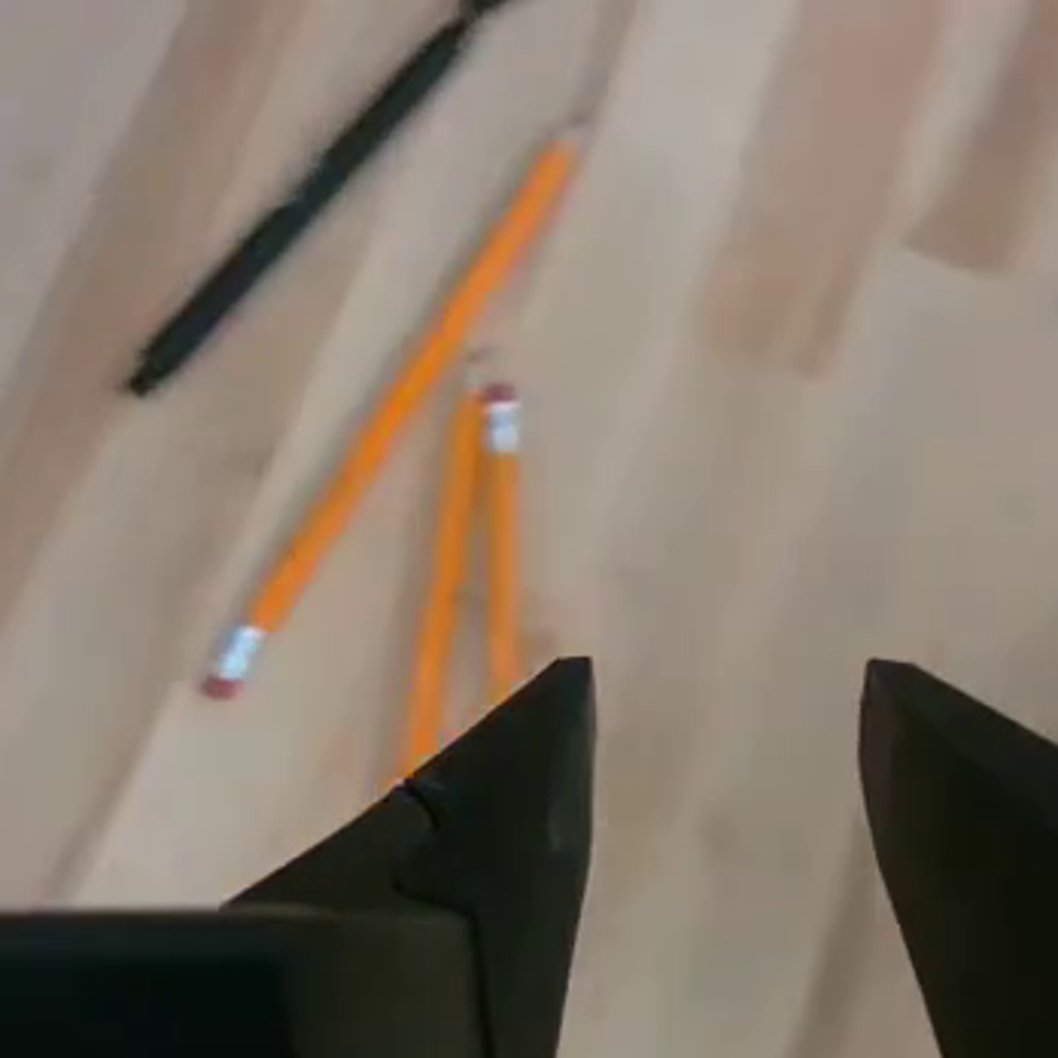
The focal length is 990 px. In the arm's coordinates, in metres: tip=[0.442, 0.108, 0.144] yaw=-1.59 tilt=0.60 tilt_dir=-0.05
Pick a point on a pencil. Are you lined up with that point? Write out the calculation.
Pencil: pixel (524, 217)
Spot straight below the gripper: (679, 744)
Error right in the image ≈ -0.045 m
Error up in the image ≈ 0.145 m
Image right, in the arm's axes = (cos(yaw), sin(yaw)) = (cos(-1.59), sin(-1.59)) = (-0.019, -1.000)
Image up, in the arm's axes = (-sin(yaw), cos(yaw)) = (1.000, -0.019)
Move = error right * image right + error up * image up = -0.045 * (-0.019, -1.000) + 0.145 * (1.000, -0.019) = (0.146, 0.042) m
New position = tip + move = (0.442, 0.108) + (0.146, 0.042) = (0.588, 0.150) m
Distance to move = sqrt(0.146^2 + 0.042^2) = 0.152 m
Lined up (within 0.02 m)? 0.152 >= 0.02, so no
